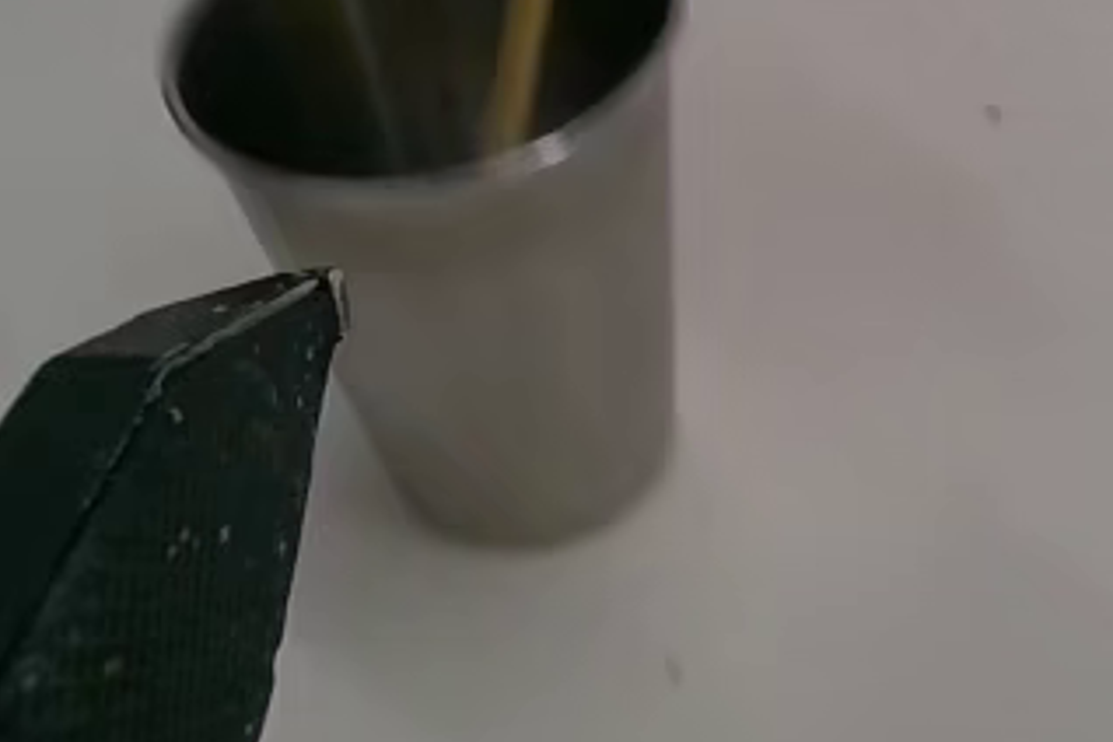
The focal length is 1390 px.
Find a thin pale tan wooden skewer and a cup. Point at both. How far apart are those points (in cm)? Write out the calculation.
Thin pale tan wooden skewer: at (509, 113), depth ≈ 19.3 cm
Cup: at (509, 358), depth ≈ 17.8 cm
Gap in the image plane ≈ 3.3 cm
Depth gap = 19.3 - 17.8 = 1.5 cm
Straight-line distance = √(gap in the image plane² + depth gap²) = √(3.3² + 1.5²) = 3.6 cm
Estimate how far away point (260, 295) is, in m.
0.09
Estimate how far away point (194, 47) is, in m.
0.17
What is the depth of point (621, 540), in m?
0.21
